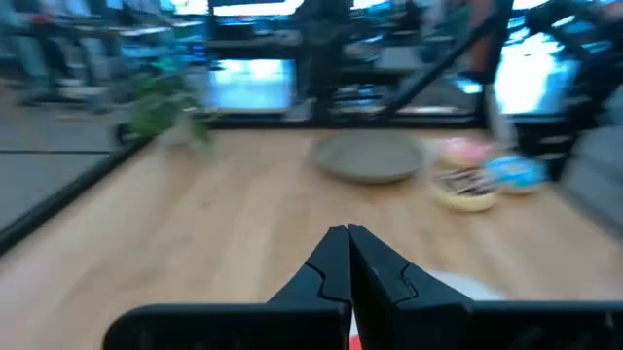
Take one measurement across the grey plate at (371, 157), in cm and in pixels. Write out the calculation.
Physical size ~ 18.2 cm
Opposite edges: (314, 157), (421, 157)
Size in pixels = 421 - 314 = 107 px
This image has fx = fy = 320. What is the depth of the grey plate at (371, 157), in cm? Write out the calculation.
Depth = focal length * physical size / size in pixels = 320 * 18.2 / 107 = 54.4 cm
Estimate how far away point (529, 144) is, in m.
0.710
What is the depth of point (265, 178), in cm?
50.6
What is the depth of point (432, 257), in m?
0.340
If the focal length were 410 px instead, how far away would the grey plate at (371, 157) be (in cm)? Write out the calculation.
Depth = focal length * physical size / size in pixels = 410 * 18.2 / 107 = 69.7 cm
